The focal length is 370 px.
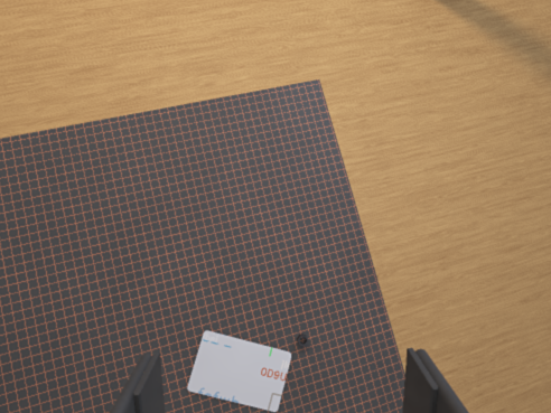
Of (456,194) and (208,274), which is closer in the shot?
(208,274)

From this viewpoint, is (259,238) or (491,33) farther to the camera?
(491,33)

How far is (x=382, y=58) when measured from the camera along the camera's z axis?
1370 mm

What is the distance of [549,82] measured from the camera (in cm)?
147.2

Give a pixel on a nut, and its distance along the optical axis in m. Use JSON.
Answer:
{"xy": [306, 340], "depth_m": 0.351}

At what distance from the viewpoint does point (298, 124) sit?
0.39 metres

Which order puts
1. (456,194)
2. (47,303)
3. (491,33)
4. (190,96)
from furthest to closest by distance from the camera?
(491,33) → (456,194) → (190,96) → (47,303)

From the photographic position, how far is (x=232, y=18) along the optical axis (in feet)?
4.27

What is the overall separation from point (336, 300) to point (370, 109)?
1104 millimetres

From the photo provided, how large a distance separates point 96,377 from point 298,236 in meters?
0.22

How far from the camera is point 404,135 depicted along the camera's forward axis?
1.34 metres

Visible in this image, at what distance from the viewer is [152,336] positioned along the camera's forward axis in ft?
1.10

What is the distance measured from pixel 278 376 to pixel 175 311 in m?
0.11

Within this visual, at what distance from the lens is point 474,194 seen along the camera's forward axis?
1.35m

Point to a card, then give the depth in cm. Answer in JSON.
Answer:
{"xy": [240, 371], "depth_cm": 34.1}

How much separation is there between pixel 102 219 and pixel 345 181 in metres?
0.24

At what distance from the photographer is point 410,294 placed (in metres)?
1.26

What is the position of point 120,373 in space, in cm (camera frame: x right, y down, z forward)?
(-13.8, 14.8, 32.6)

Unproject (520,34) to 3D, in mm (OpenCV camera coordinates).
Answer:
(989, -697, 1484)
